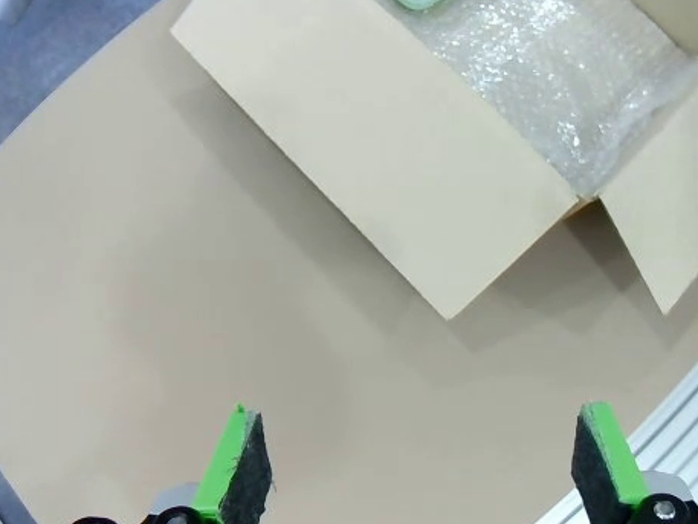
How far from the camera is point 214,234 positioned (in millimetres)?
459

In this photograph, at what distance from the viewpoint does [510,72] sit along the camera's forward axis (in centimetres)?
45.8

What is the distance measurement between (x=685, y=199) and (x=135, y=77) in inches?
19.31

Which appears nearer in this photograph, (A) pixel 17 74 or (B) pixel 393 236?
(B) pixel 393 236

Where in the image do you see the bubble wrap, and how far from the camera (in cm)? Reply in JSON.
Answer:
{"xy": [567, 63], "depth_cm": 45.8}

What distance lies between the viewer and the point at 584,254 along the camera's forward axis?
442 millimetres

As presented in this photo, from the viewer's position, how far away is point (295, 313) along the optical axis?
1.466 ft

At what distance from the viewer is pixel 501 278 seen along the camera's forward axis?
1.453ft

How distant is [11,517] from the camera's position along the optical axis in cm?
130.9

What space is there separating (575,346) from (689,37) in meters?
0.32

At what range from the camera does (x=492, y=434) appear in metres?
0.43

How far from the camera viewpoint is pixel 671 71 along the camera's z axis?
443 mm

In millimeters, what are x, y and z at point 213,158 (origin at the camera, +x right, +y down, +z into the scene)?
(-119, -90, 469)

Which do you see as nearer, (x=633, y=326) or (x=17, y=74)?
(x=633, y=326)

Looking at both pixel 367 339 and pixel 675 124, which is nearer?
pixel 675 124

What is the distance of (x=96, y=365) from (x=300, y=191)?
0.772 feet

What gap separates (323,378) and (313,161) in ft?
0.56

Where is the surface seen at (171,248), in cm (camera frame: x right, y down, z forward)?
(-15.2, -1.2, 46.0)
